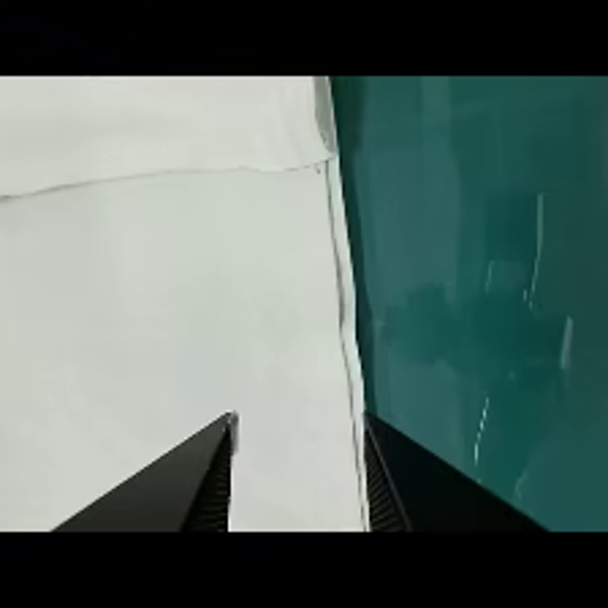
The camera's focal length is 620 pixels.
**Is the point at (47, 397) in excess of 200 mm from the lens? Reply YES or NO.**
YES.

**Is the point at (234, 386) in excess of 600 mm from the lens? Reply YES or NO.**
NO.

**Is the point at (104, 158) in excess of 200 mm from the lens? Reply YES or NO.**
YES.

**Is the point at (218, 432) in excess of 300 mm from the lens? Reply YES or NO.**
NO.

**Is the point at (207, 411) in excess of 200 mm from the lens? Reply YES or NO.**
YES.

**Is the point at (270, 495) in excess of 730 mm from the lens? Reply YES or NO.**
NO.

